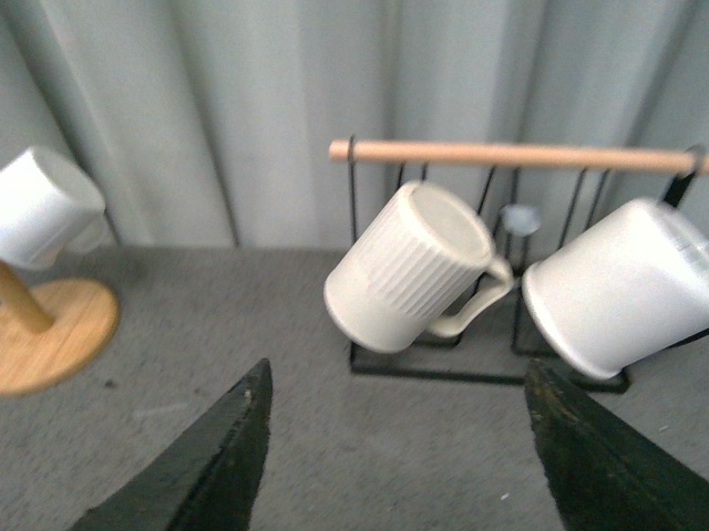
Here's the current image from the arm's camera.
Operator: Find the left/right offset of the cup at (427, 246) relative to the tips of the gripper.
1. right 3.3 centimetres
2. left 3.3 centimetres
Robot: 1.
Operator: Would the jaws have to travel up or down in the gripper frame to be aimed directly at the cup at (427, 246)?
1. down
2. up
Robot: 1.
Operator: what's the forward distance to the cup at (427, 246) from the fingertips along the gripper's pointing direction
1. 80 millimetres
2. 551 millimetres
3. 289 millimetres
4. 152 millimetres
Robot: 4.
